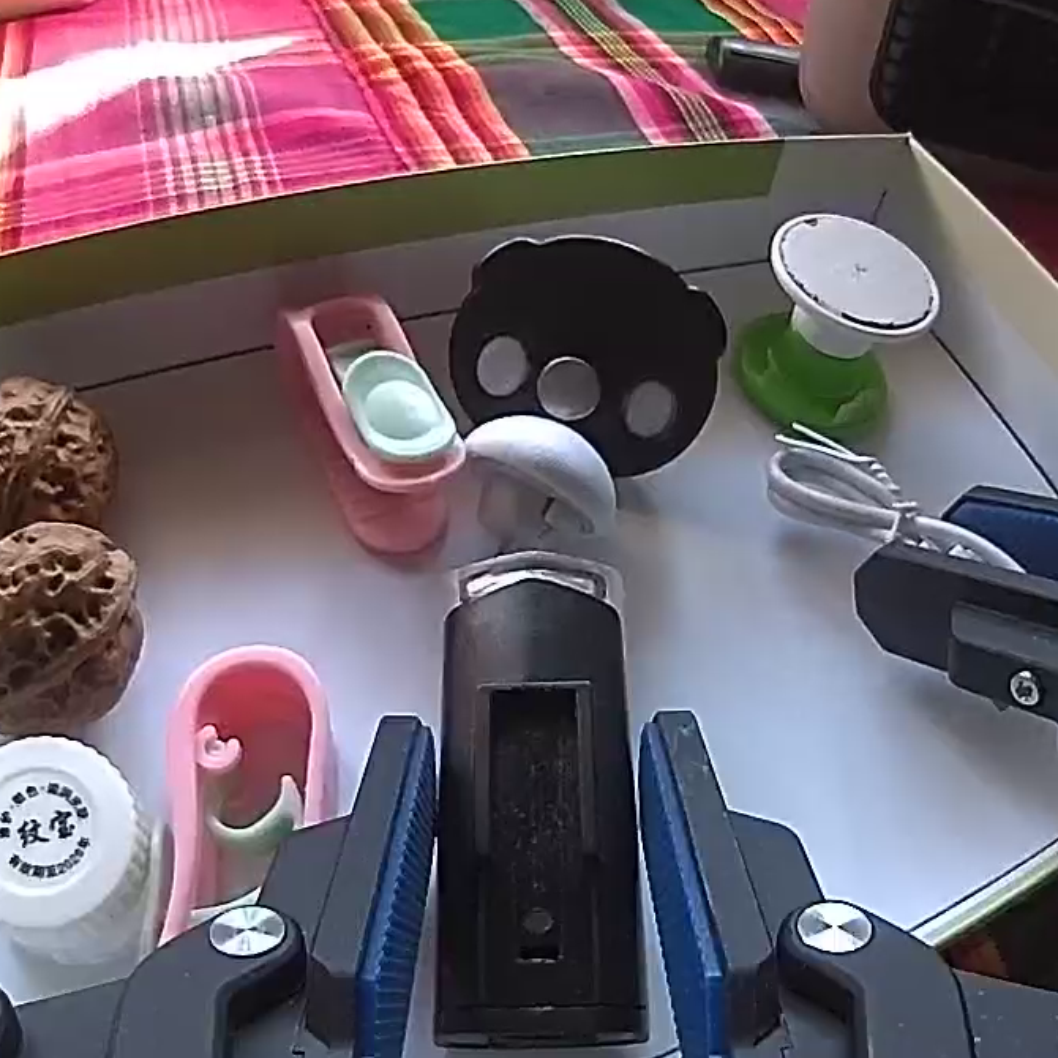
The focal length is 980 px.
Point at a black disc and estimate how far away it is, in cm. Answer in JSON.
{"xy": [588, 354], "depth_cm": 16.3}
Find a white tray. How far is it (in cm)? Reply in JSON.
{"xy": [1054, 307], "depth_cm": 17.6}
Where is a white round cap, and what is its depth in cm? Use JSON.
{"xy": [46, 844], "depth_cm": 10.2}
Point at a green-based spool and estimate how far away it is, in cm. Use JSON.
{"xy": [832, 322], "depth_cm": 16.3}
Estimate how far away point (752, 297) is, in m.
0.207
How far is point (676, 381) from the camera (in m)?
0.164
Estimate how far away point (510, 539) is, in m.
0.152
